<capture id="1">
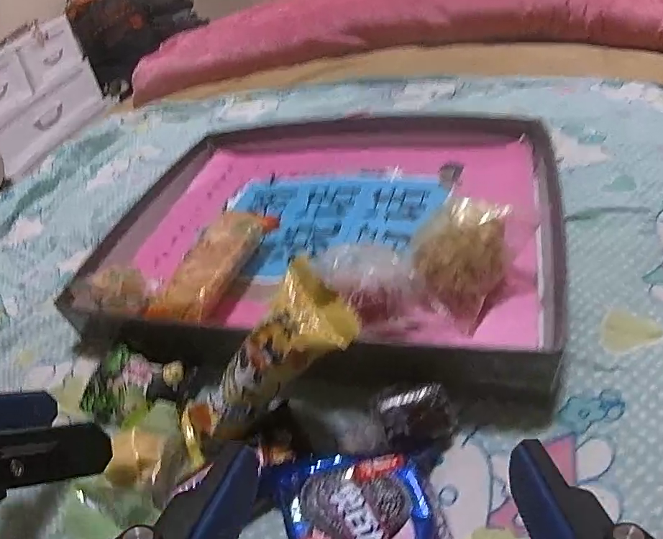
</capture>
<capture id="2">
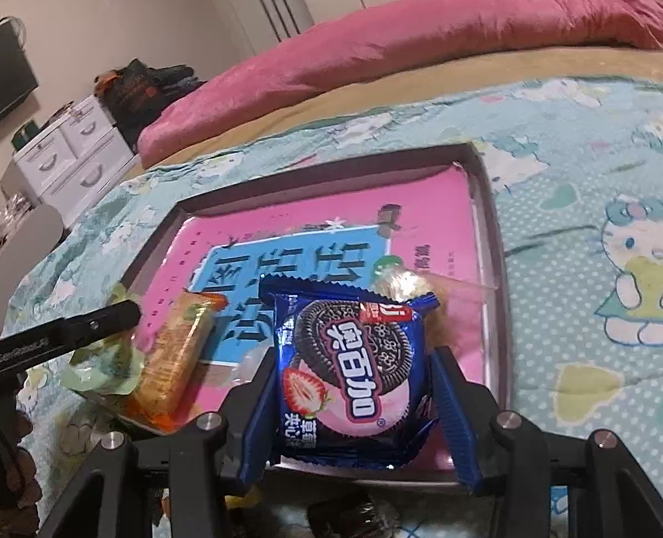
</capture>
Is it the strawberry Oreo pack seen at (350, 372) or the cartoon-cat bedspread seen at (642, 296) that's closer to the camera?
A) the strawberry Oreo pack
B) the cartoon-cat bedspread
A
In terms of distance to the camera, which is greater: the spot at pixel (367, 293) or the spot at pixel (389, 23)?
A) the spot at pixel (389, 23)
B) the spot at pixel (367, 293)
A
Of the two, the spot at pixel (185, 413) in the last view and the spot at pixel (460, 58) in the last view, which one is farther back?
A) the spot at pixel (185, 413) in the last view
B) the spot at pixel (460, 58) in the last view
B
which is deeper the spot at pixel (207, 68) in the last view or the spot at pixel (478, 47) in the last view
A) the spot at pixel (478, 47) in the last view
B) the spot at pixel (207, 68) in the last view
B
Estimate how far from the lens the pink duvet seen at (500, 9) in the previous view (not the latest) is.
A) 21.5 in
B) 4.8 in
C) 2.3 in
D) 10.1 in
A
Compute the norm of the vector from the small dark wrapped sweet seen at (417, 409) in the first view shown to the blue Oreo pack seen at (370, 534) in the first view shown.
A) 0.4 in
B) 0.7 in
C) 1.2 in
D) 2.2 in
D
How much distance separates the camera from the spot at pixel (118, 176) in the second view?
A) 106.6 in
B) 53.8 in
B
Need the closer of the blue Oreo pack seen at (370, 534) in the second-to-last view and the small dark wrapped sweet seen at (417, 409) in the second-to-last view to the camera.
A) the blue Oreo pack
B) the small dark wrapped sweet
A
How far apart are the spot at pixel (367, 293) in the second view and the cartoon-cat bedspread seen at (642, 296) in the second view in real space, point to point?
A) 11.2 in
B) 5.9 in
B
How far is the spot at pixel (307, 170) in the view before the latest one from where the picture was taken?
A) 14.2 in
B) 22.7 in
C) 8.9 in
A
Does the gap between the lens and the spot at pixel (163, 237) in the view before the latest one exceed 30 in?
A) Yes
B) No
B
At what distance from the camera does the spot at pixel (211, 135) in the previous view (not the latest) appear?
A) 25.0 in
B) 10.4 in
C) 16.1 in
C
